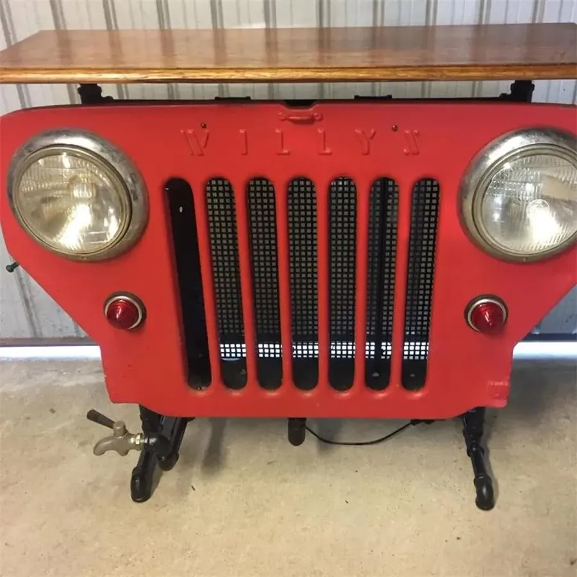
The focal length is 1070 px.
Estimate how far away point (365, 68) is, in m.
1.419
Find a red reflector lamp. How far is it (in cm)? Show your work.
Location: (124, 311)
Edges: (104, 305), (143, 317)
Apparent size = √((143 − 104)² + (317 − 305)²) = 41 px
True size ≈ 6.1 cm
Depth = focal length × true size ÷ apparent size = 1070 × 6.1 ÷ 41 = 159.2 cm
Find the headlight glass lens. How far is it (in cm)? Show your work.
Location: (72, 202)
Edges: (23, 170), (122, 235)
Apparent size = √((122 − 23)² + (235 − 170)²) = 118 px
True size ≈ 16.8 cm
Depth = focal length × true size ÷ apparent size = 1070 × 16.8 ÷ 118 = 152.3 cm
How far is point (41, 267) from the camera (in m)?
1.591
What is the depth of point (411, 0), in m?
1.862
